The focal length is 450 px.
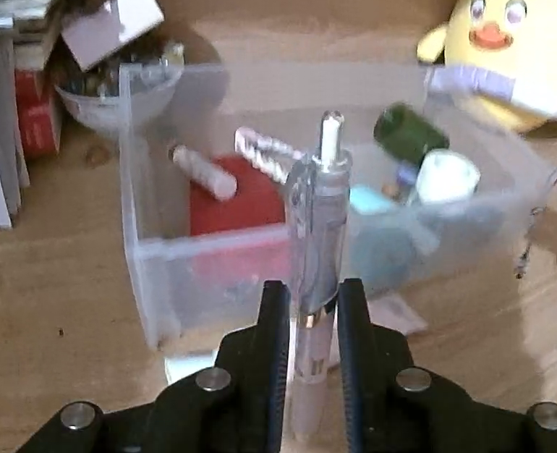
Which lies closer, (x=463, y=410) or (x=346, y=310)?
(x=463, y=410)

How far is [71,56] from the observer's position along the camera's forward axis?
0.29 metres

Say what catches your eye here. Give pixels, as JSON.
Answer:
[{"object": "pen", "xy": [316, 236]}, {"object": "clear bin", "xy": [142, 221]}]

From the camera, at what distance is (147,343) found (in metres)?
0.22

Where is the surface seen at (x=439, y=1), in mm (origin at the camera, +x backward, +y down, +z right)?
(-439, -257, 183)

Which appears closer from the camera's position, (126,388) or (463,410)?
(463,410)

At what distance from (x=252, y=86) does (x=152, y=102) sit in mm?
72

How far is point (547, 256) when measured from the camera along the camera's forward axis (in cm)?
30.5

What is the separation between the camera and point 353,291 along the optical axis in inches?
4.61

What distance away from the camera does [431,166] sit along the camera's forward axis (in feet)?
0.91

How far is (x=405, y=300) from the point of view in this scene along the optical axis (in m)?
0.27

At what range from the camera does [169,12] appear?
359mm

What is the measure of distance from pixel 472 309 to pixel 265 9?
1.051ft

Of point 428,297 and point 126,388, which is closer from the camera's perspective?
point 126,388

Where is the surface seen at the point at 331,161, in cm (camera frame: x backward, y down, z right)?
(-10.8, -1.6, 1.3)

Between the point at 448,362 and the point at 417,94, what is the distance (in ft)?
0.76

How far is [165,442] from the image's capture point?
0.07m

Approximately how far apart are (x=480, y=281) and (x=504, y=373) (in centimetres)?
7.2
